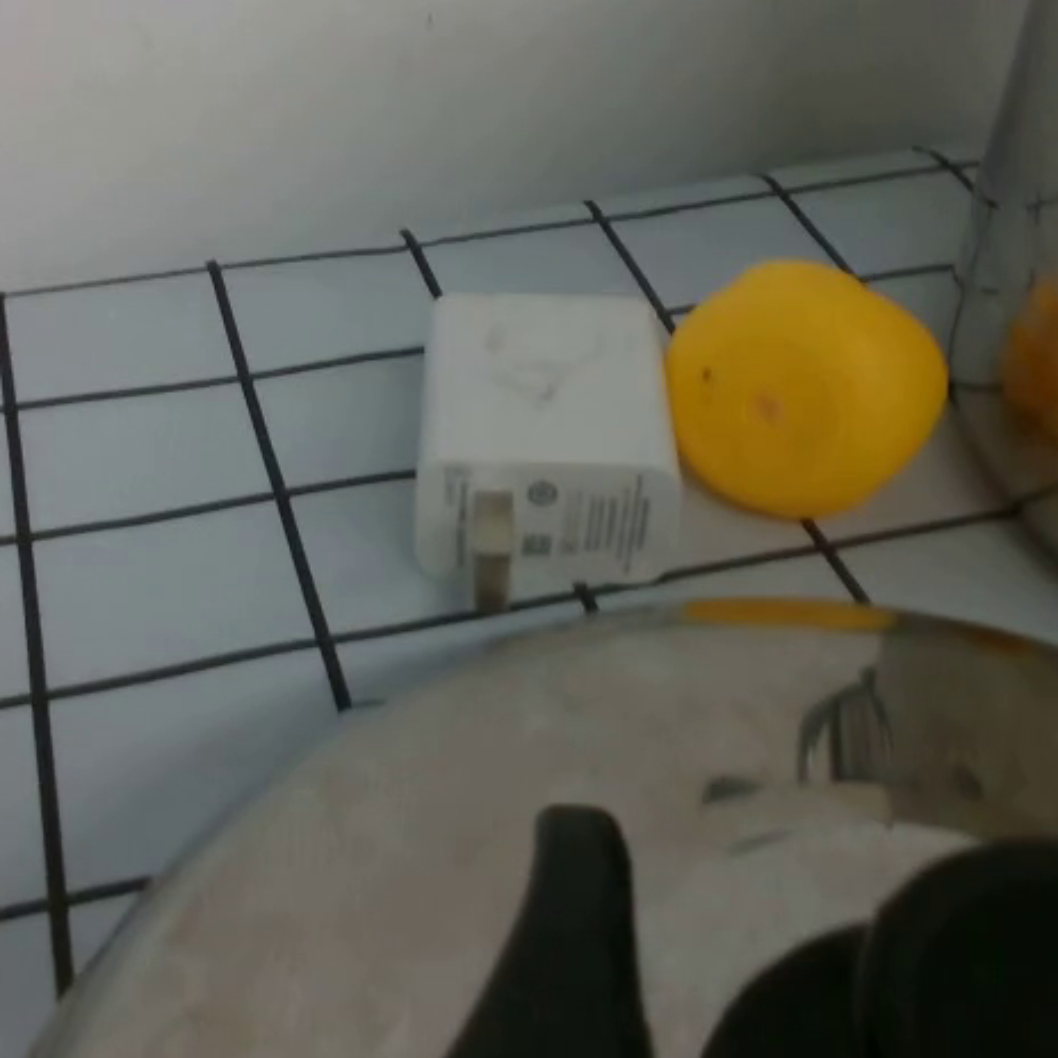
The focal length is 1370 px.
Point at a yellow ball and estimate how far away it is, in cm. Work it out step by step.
Position in the image: (803, 384)
Opposite edges: (703, 483), (887, 299)
Span in the image = √((887 - 703)² + (483 - 299)²) = 260 px
Physical span ≈ 5.5 cm
Depth = focal length × physical span / span in the image = 1370 × 5.5 / 260 = 29.0 cm
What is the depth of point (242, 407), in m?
0.356
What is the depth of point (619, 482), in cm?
29.0
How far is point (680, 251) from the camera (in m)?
0.417
